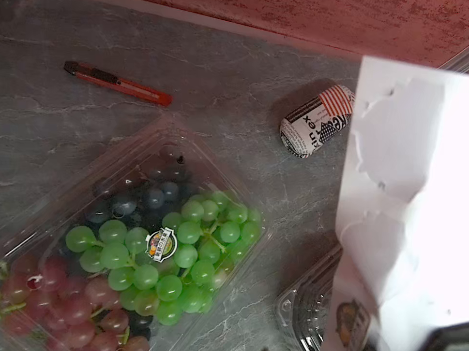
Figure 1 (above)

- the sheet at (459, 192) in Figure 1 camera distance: 6.7 centimetres
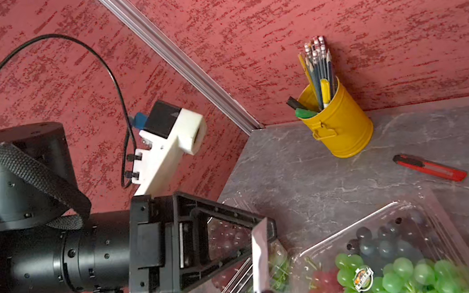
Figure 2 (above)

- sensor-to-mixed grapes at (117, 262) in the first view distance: 27.6 centimetres
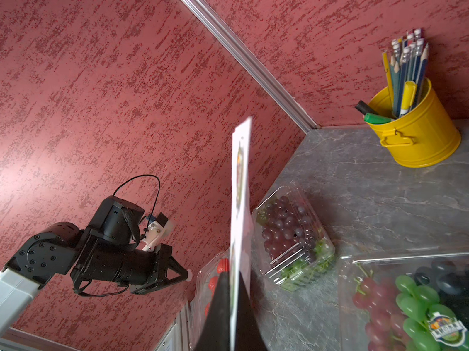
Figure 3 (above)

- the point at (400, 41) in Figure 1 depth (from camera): 58.5 centimetres
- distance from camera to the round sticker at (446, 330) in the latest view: 18.3 centimetres
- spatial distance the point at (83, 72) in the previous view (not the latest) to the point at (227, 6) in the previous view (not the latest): 34.9 centimetres
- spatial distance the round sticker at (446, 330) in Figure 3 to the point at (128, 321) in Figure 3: 78.8 centimetres
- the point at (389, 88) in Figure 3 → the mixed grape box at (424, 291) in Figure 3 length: 28.1 centimetres
